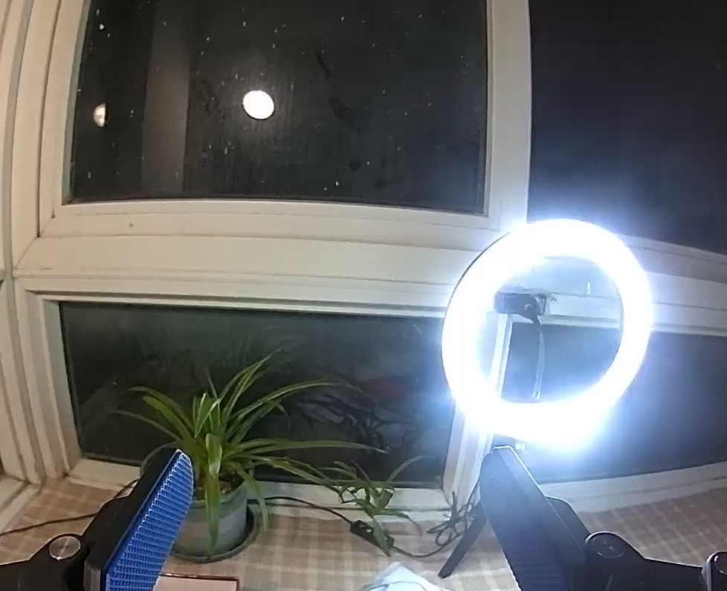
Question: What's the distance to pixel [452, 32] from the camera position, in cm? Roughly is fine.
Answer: 54 cm.

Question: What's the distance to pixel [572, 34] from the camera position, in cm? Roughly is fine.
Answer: 56 cm.

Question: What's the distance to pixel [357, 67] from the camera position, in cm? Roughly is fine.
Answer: 55 cm.

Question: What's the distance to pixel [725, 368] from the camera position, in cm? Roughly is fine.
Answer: 70 cm.

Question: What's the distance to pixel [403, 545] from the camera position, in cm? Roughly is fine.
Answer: 59 cm.

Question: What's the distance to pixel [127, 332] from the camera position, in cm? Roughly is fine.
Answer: 63 cm.

